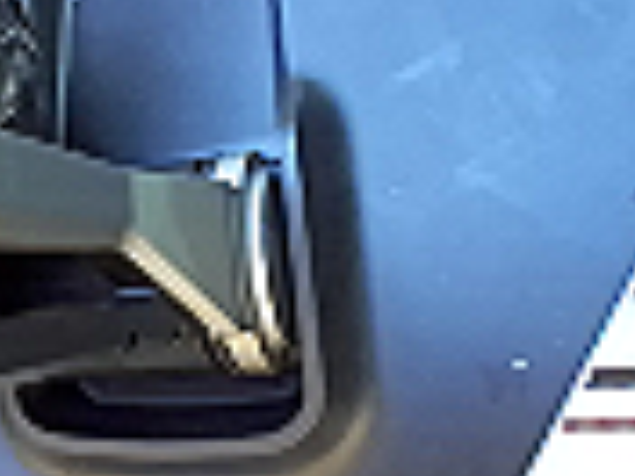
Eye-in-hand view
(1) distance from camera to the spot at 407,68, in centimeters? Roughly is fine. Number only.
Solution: 40
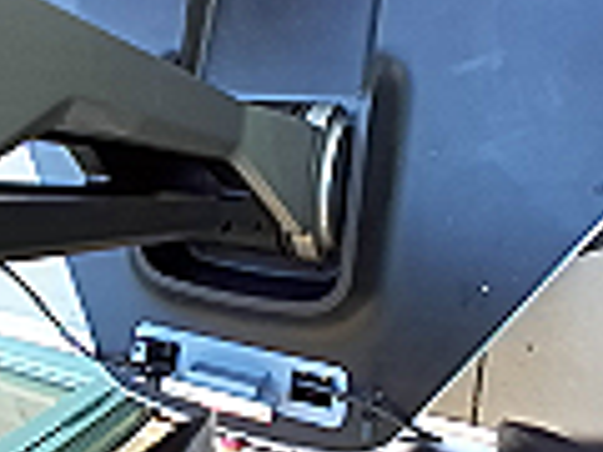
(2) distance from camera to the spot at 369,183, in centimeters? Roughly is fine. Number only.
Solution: 38
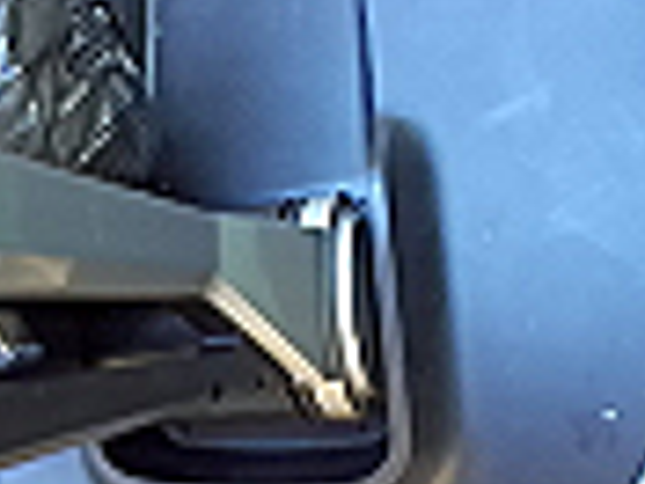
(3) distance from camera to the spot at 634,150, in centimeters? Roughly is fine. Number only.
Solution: 38
